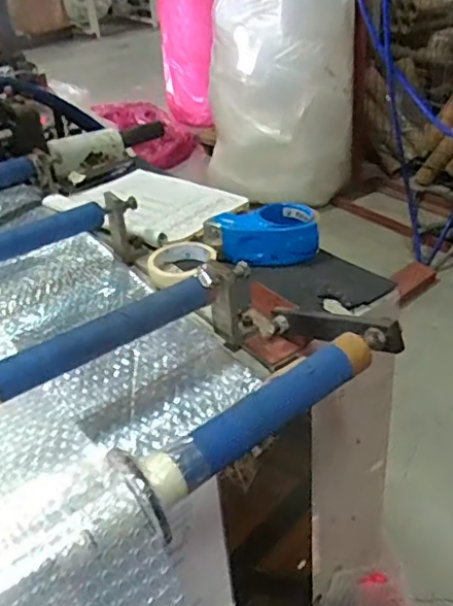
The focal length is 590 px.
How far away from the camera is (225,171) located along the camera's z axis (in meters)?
2.654

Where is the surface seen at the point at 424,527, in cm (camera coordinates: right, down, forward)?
(42.7, 48.2, 127.1)

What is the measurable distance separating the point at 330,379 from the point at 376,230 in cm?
196.8

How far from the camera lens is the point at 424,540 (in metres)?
1.234

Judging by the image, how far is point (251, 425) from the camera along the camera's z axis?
470 mm

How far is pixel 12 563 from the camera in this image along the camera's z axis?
1.269 feet

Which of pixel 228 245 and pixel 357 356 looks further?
pixel 228 245

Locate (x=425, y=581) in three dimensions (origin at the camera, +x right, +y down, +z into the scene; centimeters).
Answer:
(40.5, 56.5, 120.0)

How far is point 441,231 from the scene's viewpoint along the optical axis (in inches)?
92.23

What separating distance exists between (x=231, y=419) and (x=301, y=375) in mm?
71

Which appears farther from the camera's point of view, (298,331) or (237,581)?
(237,581)

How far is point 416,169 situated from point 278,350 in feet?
7.551

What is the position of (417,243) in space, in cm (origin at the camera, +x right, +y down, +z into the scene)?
(76.1, -23.6, 232.9)

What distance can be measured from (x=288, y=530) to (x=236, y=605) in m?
0.115

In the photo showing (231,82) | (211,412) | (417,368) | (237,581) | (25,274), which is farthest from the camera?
(231,82)

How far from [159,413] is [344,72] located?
217.1 cm

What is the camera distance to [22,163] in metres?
1.003

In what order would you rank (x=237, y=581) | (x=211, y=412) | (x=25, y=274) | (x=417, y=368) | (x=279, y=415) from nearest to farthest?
(x=279, y=415) < (x=211, y=412) < (x=237, y=581) < (x=25, y=274) < (x=417, y=368)

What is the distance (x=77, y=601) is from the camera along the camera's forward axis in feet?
1.267

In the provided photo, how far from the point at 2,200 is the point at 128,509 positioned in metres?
0.791

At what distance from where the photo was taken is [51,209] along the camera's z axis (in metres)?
1.013

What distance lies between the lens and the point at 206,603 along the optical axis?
2.443 feet

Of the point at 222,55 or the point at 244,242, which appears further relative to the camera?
the point at 222,55
